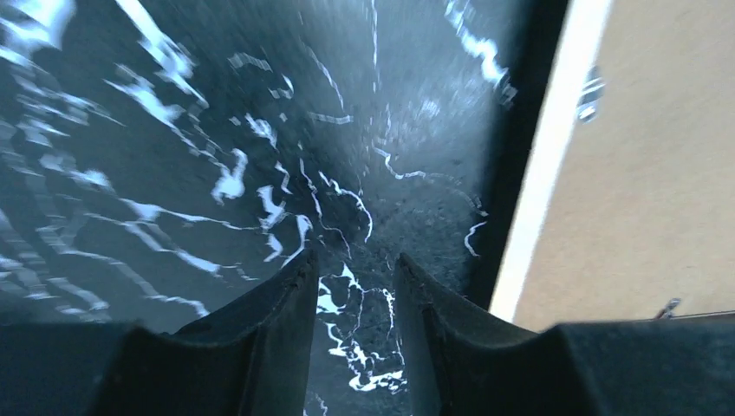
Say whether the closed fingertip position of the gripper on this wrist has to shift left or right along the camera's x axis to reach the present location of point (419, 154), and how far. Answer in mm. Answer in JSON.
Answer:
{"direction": "right", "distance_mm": 27}

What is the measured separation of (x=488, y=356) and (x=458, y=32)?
0.420ft

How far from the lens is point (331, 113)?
0.142 meters

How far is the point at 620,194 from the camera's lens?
0.597 ft

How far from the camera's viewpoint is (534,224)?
167mm

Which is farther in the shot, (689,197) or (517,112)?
(689,197)

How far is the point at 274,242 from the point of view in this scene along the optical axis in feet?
0.531

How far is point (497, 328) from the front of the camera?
74 mm

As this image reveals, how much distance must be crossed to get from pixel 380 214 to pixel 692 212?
6.62 inches

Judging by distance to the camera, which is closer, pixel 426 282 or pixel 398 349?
pixel 426 282

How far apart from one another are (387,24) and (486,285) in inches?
5.39

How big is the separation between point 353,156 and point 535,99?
3.16 inches

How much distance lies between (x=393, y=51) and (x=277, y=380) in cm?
11.5

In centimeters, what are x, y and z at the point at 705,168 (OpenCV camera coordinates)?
(17.1, -2.1, 18.4)

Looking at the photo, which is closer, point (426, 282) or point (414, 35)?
point (426, 282)

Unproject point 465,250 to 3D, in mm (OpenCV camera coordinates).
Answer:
(52, 20, 186)

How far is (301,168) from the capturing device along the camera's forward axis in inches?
5.90

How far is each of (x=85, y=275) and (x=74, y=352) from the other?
14.8 centimetres

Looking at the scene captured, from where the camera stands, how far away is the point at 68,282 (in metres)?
0.150

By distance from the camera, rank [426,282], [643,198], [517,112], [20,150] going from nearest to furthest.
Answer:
[426,282] → [20,150] → [517,112] → [643,198]

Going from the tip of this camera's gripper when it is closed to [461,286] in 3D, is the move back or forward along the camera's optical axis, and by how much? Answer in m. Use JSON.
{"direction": "forward", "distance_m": 0.047}

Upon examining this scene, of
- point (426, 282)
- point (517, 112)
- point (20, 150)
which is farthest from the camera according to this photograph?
point (517, 112)

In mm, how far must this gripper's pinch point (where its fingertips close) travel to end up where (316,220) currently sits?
25

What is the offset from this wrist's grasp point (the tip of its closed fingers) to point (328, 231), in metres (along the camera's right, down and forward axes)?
(-0.012, -0.009, 0.015)

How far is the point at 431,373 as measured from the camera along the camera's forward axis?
0.236 feet

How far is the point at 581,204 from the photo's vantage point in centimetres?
18.0

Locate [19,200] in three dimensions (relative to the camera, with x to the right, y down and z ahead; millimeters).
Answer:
(-123, -4, 133)
